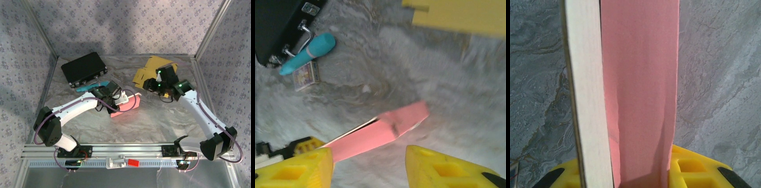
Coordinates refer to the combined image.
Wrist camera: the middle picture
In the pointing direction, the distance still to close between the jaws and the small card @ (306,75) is 36.5cm.
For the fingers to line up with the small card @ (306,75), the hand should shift 16.1cm to the left.
